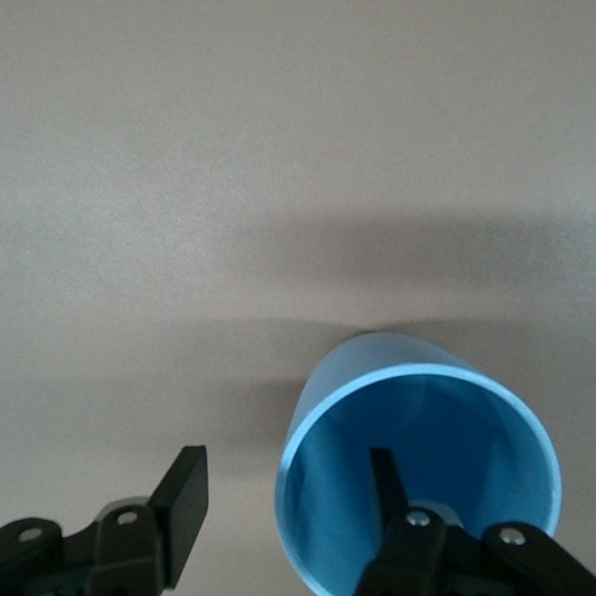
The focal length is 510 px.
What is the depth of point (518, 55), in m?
0.21
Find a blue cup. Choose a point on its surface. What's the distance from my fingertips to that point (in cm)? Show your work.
Where the fingertips would meet: at (285, 493), depth ≈ 16.4 cm
Blue cup: at (474, 452), depth ≈ 18.8 cm
Ahead = object depth - fingertip depth = 18.8 - 16.4 = 2.4 cm
Right of the fingertips ≈ 6.9 cm
Down from the fingertips ≈ -0.6 cm
Straight-line distance = √(ahead² + right² + down²) = √(2.4² + 6.9² + (-0.6)²) = 7.3 cm
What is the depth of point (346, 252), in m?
0.22
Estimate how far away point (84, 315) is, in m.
0.22
